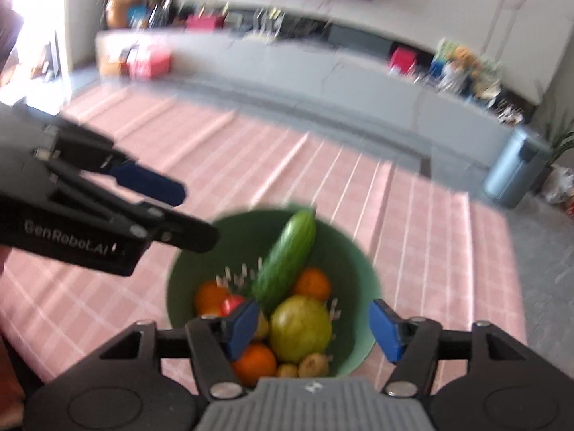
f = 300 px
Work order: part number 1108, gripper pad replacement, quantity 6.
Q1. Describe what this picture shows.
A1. A gripper with blue-tipped jaws is held over a green bowl of fruit and vegetables on a pink checked tablecloth, with a blurry counter in the background.

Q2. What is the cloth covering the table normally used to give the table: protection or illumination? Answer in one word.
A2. Protection

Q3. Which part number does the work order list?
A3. Part number 1108

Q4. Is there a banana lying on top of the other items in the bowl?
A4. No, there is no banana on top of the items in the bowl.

Q5. What gripper opening do I need for the yellow-green pear-like fruit seen at <301, 328>? Reply in plain English.
A5. The yellow-green pear-like fruit seen at <301, 328>: about 6 cm.

Q6. Depth of the green bowl seen at <351, 260> from the viewer? Reply in plain English.
A6. That's 31 cm.

